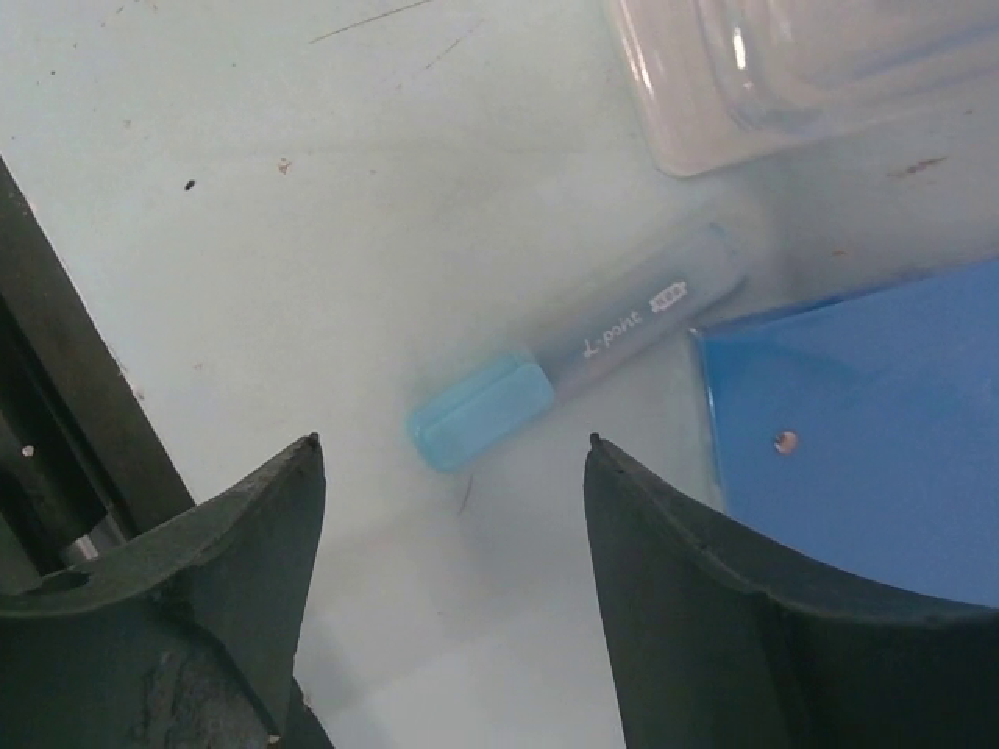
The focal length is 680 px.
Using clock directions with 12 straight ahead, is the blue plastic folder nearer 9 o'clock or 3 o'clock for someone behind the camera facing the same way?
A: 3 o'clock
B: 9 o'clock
A

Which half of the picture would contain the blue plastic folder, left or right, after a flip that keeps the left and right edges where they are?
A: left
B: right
B

